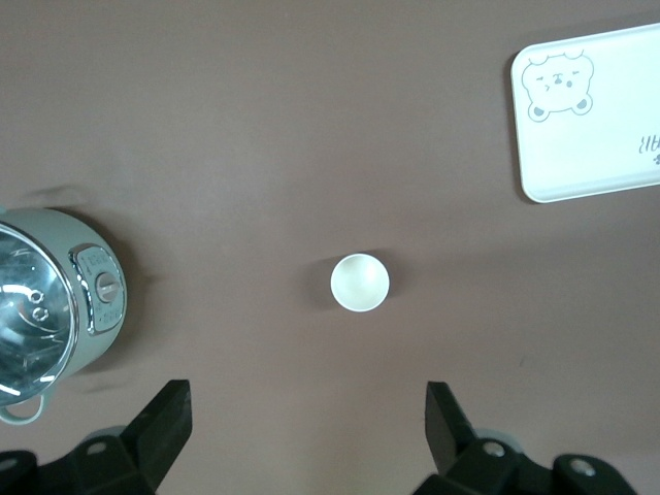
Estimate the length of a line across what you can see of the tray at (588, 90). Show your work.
Real span ≈ 22.0 cm
Edges: (583, 38), (600, 192)
Span in pixels = sqrt((600 - 583)^2 + (192 - 38)^2) = 155 px
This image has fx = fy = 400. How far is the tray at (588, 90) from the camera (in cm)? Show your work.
Distance from the camera = focal length * real span / span in pixels = 400 * 22.0 / 155 = 56.8 cm
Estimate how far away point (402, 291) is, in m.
0.61
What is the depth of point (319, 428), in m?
0.65
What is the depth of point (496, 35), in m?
0.56
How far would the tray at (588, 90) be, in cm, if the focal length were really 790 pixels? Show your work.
Distance from the camera = focal length * real span / span in pixels = 790 * 22.0 / 155 = 112.1 cm
